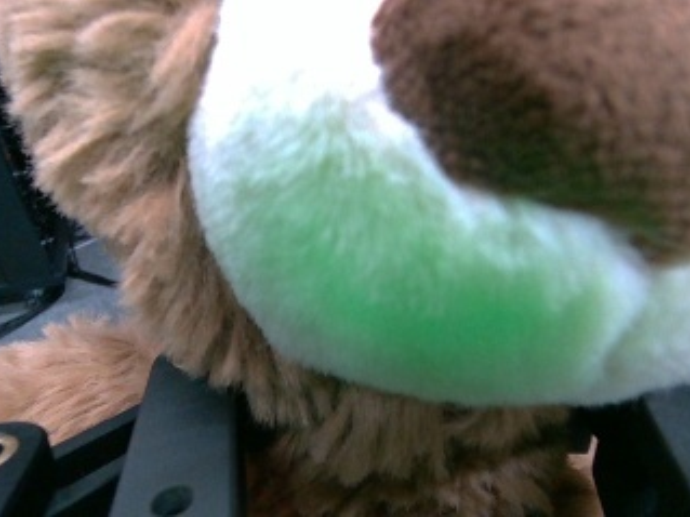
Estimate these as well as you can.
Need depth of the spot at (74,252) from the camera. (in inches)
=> Approx. 70.5in
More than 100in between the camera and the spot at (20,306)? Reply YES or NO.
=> NO
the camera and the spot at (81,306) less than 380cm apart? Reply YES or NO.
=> YES
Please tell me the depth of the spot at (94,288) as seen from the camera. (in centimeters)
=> Approx. 163.3cm
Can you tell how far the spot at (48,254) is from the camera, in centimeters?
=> Approx. 152.9cm
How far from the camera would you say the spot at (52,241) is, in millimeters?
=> Approx. 1602mm
